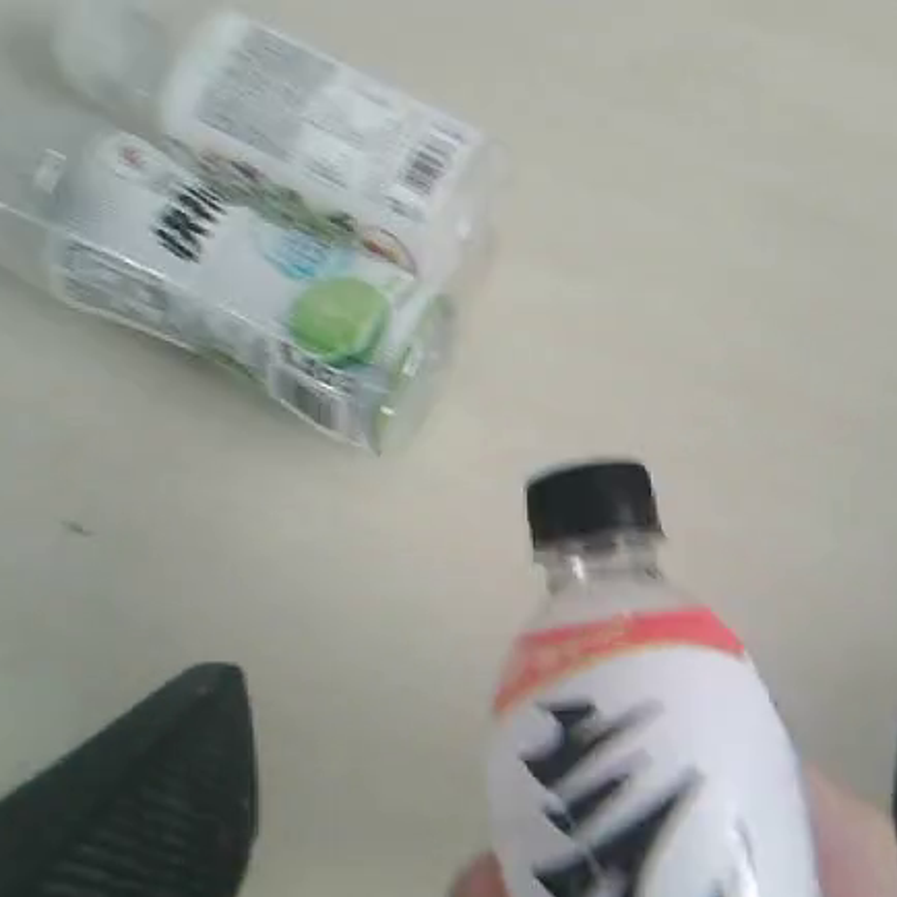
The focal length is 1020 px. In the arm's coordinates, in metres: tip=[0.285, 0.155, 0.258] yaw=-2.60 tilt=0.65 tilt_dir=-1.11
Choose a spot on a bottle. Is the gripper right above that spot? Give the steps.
Bottle: at (67, 197)
Spot straight below the gripper: (508, 753)
Gap right in the picture ≈ -0.183 m
Gap up in the picture ≈ 0.209 m
Picture right, in the arm's axes = (cos(yaw), sin(yaw)) = (cos(-2.60), sin(-2.60)) = (-0.857, -0.516)
Picture up, in the arm's axes = (-sin(yaw), cos(yaw)) = (0.516, -0.857)
Move = gap right × picture right + gap up × picture up = -0.183 × (-0.857, -0.516) + 0.209 × (0.516, -0.857) = (0.265, -0.085) m
New position = tip + move = (0.285, 0.155) + (0.265, -0.085) = (0.550, 0.070) m
Length of the move = √(0.265² + (-0.085)²) = 0.278 m
Lined up (within 0.02 m)? 0.278 ≥ 0.02, so no
